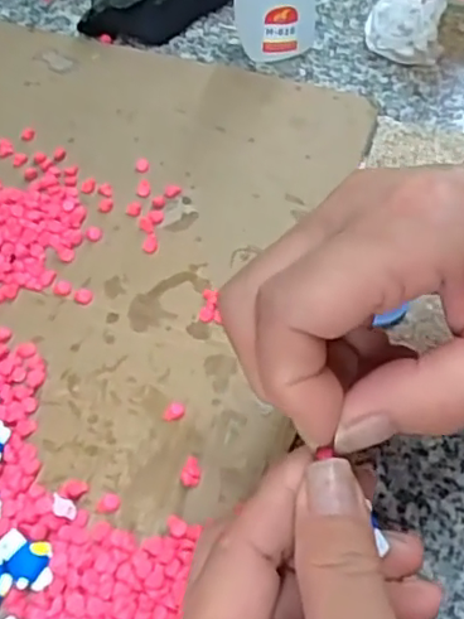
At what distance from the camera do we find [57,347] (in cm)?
30.7

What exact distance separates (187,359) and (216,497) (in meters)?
0.058

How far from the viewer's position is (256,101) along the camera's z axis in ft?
1.228

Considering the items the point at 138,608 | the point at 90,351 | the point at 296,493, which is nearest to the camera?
the point at 296,493

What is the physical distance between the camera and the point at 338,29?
1.337 ft

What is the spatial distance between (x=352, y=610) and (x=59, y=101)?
31.1 centimetres

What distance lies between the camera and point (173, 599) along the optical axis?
24.9 cm

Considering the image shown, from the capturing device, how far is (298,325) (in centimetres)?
17.3

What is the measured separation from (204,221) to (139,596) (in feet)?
0.536

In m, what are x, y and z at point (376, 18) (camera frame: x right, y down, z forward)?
(0.082, -0.167, 0.383)

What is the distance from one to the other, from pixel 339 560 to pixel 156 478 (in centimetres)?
11.6

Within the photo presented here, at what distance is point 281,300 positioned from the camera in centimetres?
17.3

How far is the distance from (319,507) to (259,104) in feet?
0.814

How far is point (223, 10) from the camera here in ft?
1.381

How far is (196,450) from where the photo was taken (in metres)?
0.279

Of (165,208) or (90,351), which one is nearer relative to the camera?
(90,351)

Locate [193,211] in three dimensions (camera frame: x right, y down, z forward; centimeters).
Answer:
(-1.8, -4.8, 33.9)

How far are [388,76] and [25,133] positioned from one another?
0.201m

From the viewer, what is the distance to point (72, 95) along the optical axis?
38.5 cm

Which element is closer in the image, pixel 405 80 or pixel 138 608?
pixel 138 608

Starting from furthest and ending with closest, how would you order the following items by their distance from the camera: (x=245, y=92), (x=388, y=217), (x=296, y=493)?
1. (x=245, y=92)
2. (x=296, y=493)
3. (x=388, y=217)

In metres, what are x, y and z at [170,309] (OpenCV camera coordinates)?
(-0.026, 0.000, 0.313)

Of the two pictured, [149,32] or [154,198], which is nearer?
[154,198]
